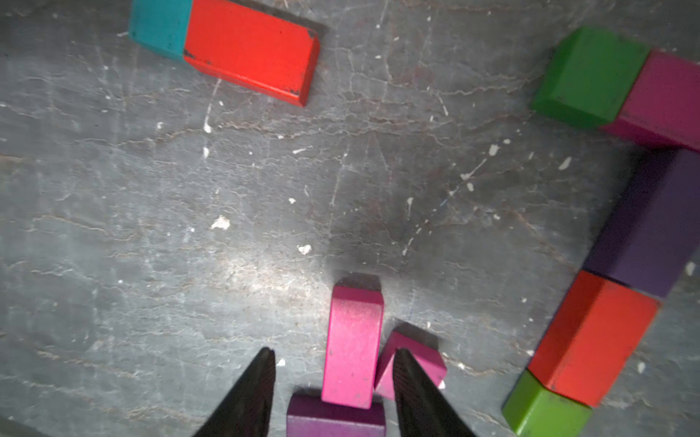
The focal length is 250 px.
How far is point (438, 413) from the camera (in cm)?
6.2
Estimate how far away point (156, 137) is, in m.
0.141
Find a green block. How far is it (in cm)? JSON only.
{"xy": [596, 62], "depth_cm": 10.5}
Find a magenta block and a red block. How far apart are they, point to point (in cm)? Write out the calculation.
Magenta block: pixel (356, 305), depth ≈ 13.2 cm
Red block: pixel (603, 317), depth ≈ 12.1 cm
Gap across the image ≈ 12.2 cm
Depth gap = 13.2 − 12.1 = 1.1 cm
Distance = √(gap across the image² + depth gap²) = √(12.2² + 1.1²) = 12.2 cm
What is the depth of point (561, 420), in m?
0.132
